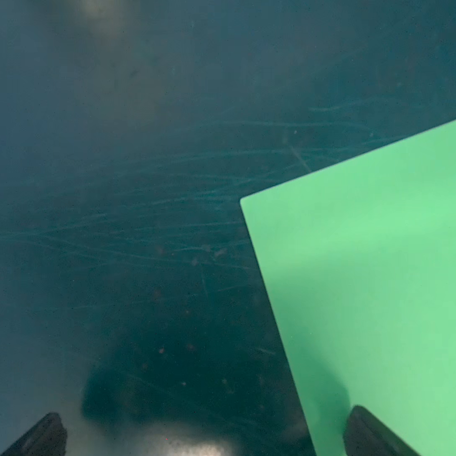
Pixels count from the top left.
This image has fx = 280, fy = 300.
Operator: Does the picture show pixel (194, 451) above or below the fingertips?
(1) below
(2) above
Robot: 1
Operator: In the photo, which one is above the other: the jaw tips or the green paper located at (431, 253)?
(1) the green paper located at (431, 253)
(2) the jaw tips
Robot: 1
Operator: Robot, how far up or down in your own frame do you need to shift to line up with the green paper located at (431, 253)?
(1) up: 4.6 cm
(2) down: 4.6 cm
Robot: 1
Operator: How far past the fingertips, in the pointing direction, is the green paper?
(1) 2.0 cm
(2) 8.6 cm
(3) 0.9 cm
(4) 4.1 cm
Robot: 1
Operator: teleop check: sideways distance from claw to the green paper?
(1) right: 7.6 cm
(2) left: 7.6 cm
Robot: 1
